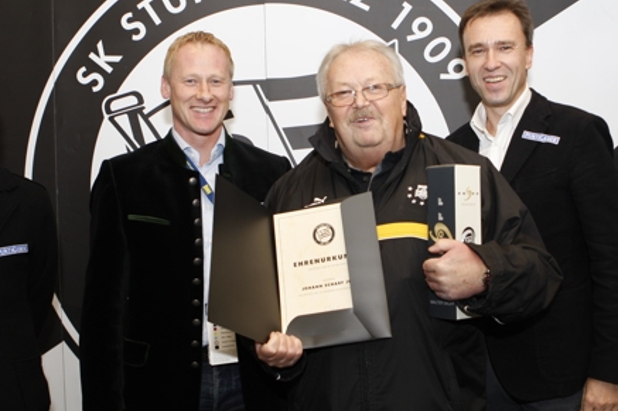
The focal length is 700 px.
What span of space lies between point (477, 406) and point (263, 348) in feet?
1.91

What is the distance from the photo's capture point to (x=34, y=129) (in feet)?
11.8

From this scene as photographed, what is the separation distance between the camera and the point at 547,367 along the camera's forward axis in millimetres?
2232

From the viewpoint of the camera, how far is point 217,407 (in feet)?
8.06

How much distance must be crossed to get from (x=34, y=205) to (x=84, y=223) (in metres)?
0.77

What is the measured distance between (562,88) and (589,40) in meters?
0.28

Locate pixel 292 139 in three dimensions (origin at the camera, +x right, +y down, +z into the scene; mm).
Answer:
(-85, -337, 3540)

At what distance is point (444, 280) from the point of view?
167cm

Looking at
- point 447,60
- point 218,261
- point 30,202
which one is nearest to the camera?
point 218,261

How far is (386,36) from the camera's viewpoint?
3.48 metres

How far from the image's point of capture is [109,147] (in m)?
3.59

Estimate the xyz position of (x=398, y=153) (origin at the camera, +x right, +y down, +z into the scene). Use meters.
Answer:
(0.25, -0.14, 1.92)

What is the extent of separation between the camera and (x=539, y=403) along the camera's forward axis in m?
2.26

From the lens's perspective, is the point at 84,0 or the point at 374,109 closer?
the point at 374,109

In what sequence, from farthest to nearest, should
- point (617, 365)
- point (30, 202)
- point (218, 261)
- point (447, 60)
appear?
point (447, 60) > point (30, 202) > point (617, 365) > point (218, 261)

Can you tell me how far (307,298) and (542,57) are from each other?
2275 mm

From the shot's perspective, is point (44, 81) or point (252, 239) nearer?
point (252, 239)

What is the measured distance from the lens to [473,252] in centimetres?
171

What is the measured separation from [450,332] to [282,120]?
6.35 ft

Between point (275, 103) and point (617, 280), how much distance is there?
191cm

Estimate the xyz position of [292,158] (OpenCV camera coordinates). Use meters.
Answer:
(-0.08, -0.24, 3.56)

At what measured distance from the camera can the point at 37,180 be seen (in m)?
3.59

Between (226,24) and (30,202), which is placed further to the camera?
(226,24)
